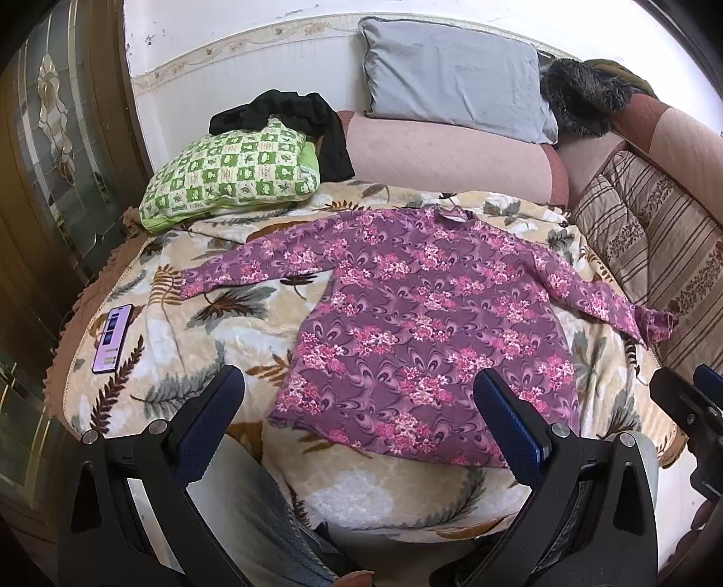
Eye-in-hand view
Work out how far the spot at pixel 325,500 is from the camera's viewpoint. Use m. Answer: about 0.268 m
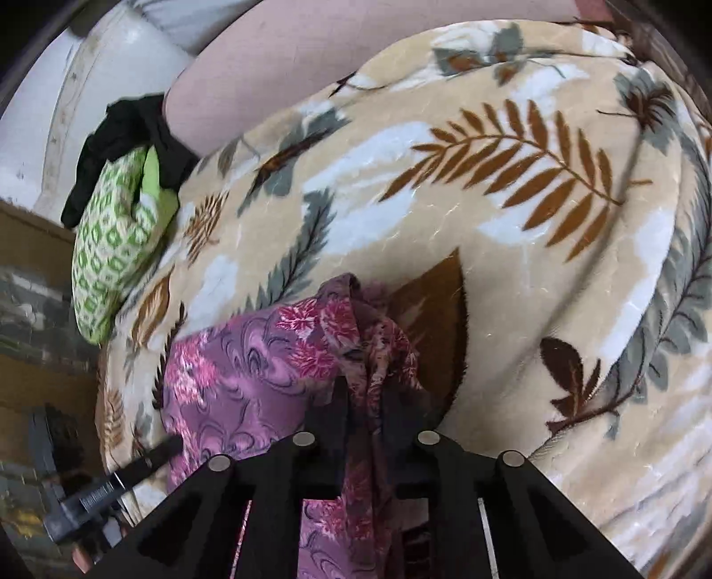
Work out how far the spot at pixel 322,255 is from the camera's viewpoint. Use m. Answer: about 0.202 m
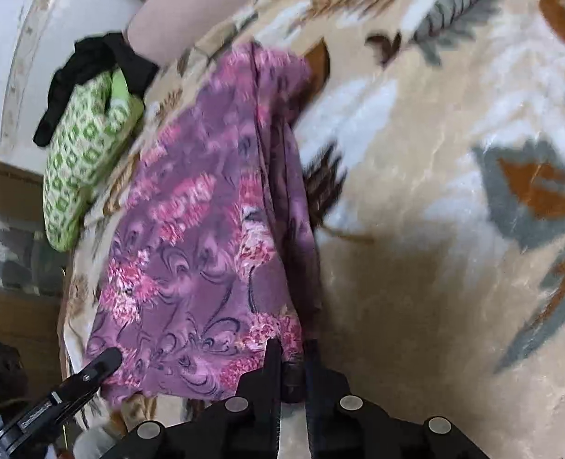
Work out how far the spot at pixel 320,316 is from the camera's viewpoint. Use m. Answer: about 0.148 m
